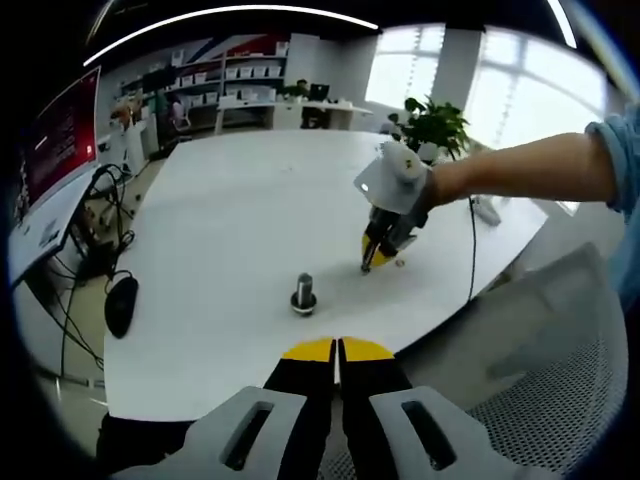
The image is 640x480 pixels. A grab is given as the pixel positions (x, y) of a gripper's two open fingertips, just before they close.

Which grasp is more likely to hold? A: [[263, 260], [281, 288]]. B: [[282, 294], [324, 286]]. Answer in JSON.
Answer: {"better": "B", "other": "misses"}

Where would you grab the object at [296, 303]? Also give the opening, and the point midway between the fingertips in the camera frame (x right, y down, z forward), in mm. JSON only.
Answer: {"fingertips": [[286, 288], [323, 295]], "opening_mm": 50, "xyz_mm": [-36, 64, 276]}

